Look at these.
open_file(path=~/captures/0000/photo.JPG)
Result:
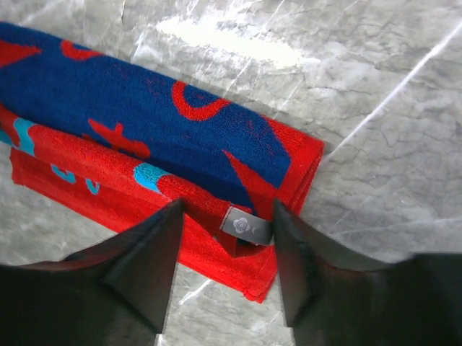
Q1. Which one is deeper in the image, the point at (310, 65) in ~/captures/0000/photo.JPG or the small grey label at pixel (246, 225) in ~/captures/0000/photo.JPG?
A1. Of the pair the small grey label at pixel (246, 225) in ~/captures/0000/photo.JPG and the point at (310, 65) in ~/captures/0000/photo.JPG, the one farther out is the point at (310, 65) in ~/captures/0000/photo.JPG.

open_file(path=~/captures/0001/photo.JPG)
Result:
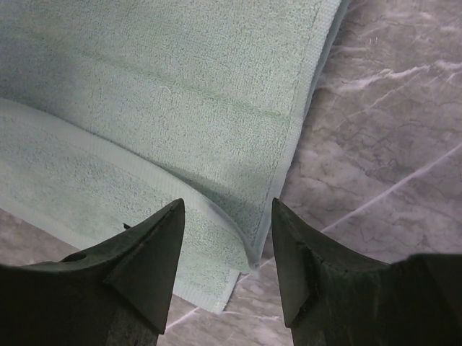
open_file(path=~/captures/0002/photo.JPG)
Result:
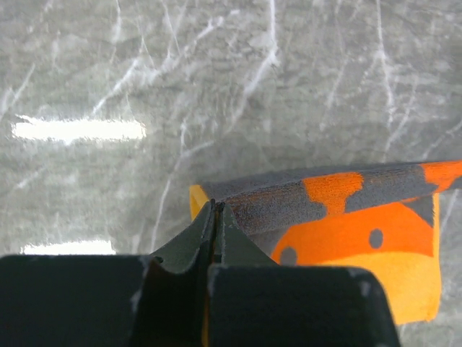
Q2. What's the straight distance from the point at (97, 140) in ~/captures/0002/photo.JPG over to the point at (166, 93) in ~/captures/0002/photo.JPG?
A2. The distance from the point at (97, 140) in ~/captures/0002/photo.JPG to the point at (166, 93) in ~/captures/0002/photo.JPG is 0.063 m.

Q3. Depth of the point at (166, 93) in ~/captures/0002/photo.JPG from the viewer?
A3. From the lens, the point at (166, 93) in ~/captures/0002/photo.JPG is about 0.218 m away.

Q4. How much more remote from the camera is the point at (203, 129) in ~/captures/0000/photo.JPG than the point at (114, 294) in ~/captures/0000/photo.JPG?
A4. Along the optical axis, the point at (203, 129) in ~/captures/0000/photo.JPG is offset behind the point at (114, 294) in ~/captures/0000/photo.JPG by 0.113 m.

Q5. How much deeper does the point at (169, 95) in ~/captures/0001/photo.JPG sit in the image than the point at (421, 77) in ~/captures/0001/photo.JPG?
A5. The difference in camera distance, the point at (169, 95) in ~/captures/0001/photo.JPG minus the point at (421, 77) in ~/captures/0001/photo.JPG, is 0.031 m.

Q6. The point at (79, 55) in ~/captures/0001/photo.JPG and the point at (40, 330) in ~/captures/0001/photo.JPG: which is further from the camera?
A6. Between the point at (79, 55) in ~/captures/0001/photo.JPG and the point at (40, 330) in ~/captures/0001/photo.JPG, the greater distance from the camera belongs to the point at (79, 55) in ~/captures/0001/photo.JPG.

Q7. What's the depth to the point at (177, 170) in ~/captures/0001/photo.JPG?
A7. The distance between the lens and the point at (177, 170) in ~/captures/0001/photo.JPG is 0.189 m.

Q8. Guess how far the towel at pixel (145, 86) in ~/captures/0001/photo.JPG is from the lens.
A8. The towel at pixel (145, 86) in ~/captures/0001/photo.JPG lies at roughly 0.181 m from the camera.

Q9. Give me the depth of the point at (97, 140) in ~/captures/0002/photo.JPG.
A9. The distance from the camera to the point at (97, 140) in ~/captures/0002/photo.JPG comes out to 0.208 m.

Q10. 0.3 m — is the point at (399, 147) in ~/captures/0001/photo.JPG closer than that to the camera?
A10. Yes.

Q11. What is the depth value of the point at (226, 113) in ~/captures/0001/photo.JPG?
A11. The point at (226, 113) in ~/captures/0001/photo.JPG has a depth from the camera of 0.168 m.

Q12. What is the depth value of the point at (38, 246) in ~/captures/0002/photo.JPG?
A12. The camera depth at the point at (38, 246) in ~/captures/0002/photo.JPG is 0.204 m.

